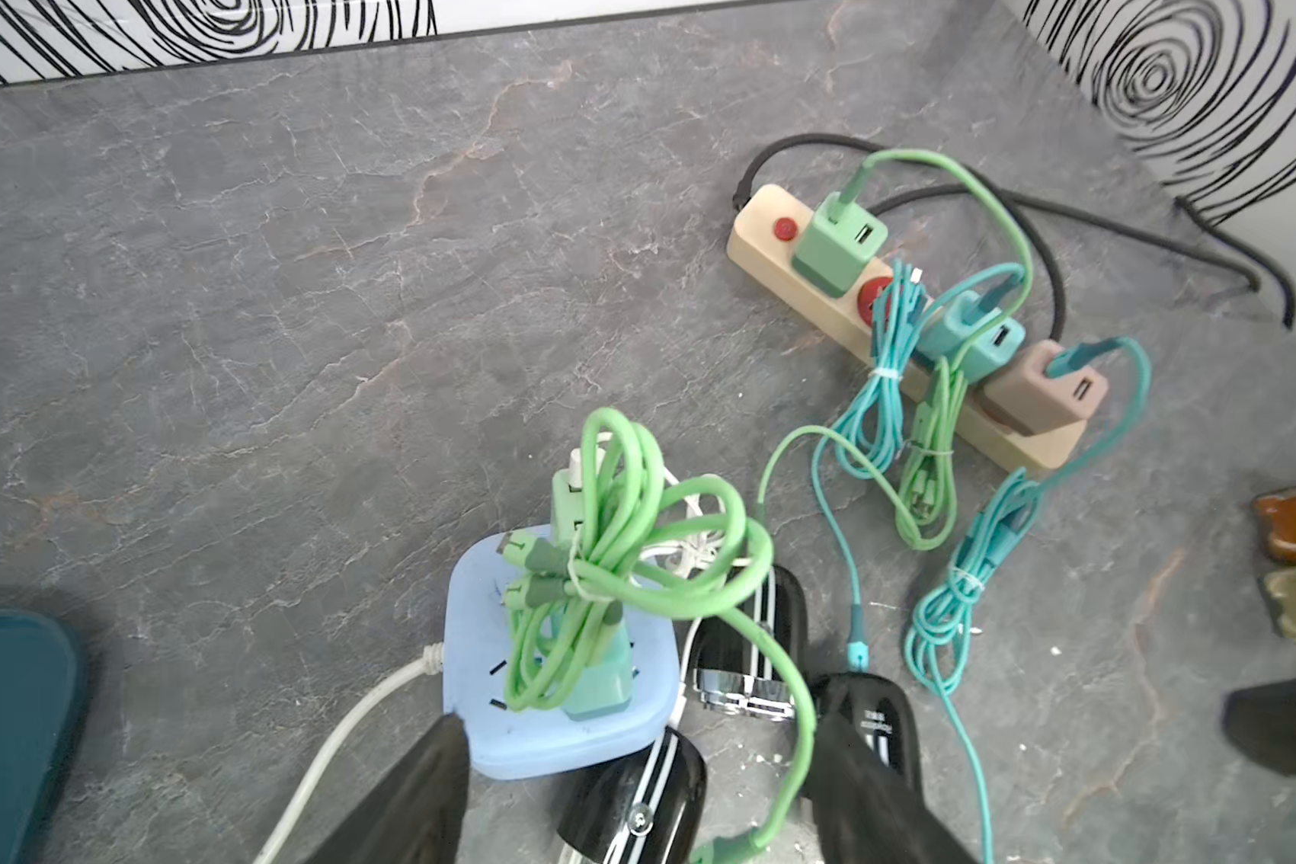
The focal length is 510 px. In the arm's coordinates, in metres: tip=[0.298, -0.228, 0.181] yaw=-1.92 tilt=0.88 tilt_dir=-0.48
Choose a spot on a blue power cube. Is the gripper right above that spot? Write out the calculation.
Blue power cube: at (557, 740)
Spot straight below the gripper: (599, 704)
Offset right in the image ≈ -0.015 m
Offset up in the image ≈ -0.012 m
Image right, in the arm's axes = (cos(yaw), sin(yaw)) = (cos(-1.92), sin(-1.92)) = (-0.342, -0.940)
Image up, in the arm's axes = (-sin(yaw), cos(yaw)) = (0.940, -0.342)
Move = offset right · image right + offset up · image up = -0.015 · (-0.342, -0.940) + (-0.012) · (0.940, -0.342) = (-0.006, 0.018) m
Target = tip + move = (0.298, -0.228) + (-0.006, 0.018) = (0.292, -0.210) m
Length of the move = √((-0.006)² + 0.018²) = 0.019 m
Lined up (within 0.02 m)? 0.019 < 0.02, so yes
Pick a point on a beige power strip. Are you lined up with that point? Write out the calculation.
Beige power strip: at (755, 241)
Spot straight below the gripper: (599, 704)
Offset right in the image ≈ 0.099 m
Offset up in the image ≈ 0.258 m
Image right, in the arm's axes = (cos(yaw), sin(yaw)) = (cos(-1.92), sin(-1.92)) = (-0.342, -0.940)
Image up, in the arm's axes = (-sin(yaw), cos(yaw)) = (0.940, -0.342)
Move = offset right · image right + offset up · image up = 0.099 · (-0.342, -0.940) + 0.258 · (0.940, -0.342) = (0.209, -0.181) m
Target = tip + move = (0.298, -0.228) + (0.209, -0.181) = (0.507, -0.409) m
Length of the move = √(0.209² + (-0.181)²) = 0.276 m
Lined up (within 0.02 m)? 0.276 ≥ 0.02, so no
